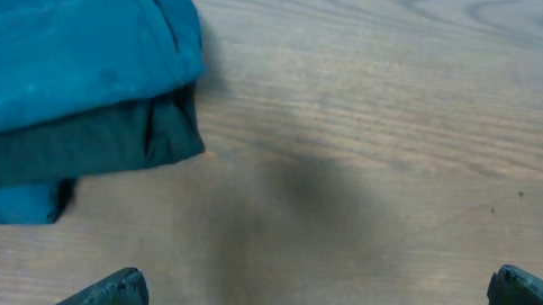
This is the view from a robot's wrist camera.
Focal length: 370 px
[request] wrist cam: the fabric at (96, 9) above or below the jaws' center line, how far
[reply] Moving 5.4 cm up aligns it.
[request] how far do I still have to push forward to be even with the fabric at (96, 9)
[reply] The fabric at (96, 9) is 18.8 cm ahead.
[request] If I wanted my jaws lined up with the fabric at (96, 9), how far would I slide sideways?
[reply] 14.9 cm to the left, more or less.
